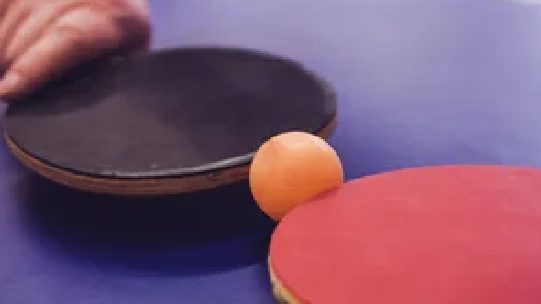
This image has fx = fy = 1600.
Q: Which one is closer to the lens, the black ping pong paddle at x=165, y=119 or the red ping pong paddle at x=497, y=279, in this image?
A: The red ping pong paddle is closer.
Q: the orange ping pong ball, width
Use mm.
A: It measures about 38 mm.
Q: Along the viewing direction, how far away is the orange ping pong ball? Use mm.
A: I'd say 655 mm.
